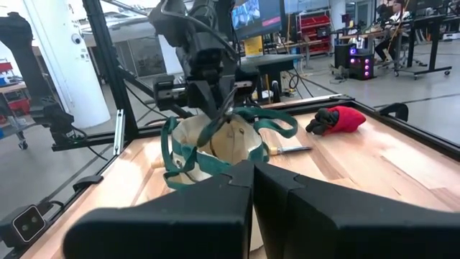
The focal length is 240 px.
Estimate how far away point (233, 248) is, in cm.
3.5
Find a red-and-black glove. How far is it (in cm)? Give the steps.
Position in the image: (338, 119)
Edge pixels: (310, 122), (363, 117)
Size in pixels = √((363 - 310)² + (122 - 117)²) = 53 px
Actual size ≈ 12.6 cm
Distance = focal length · actual size / size in pixels = 240 · 12.6 / 53 = 57.1 cm
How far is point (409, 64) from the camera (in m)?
4.033
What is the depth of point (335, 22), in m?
4.691
